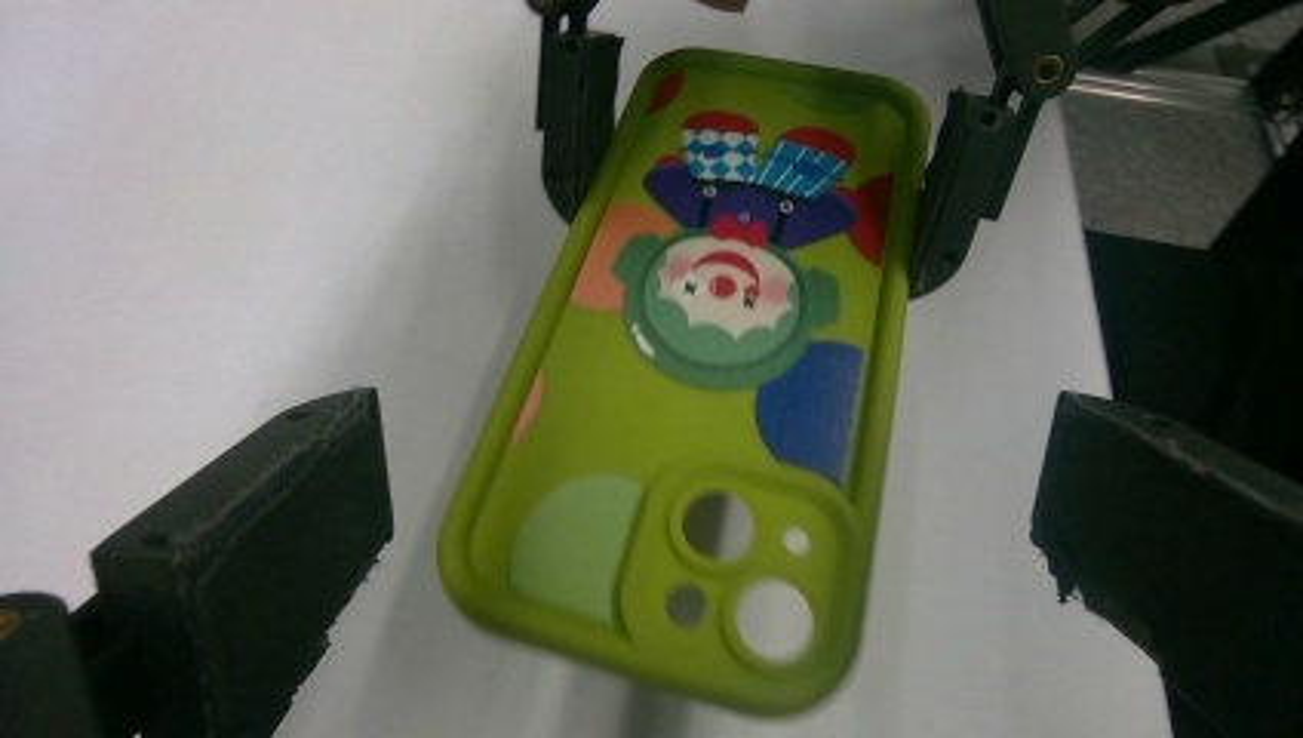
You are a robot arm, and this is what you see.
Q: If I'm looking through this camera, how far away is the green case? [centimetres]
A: 12.0
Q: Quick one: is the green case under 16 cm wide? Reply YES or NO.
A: YES
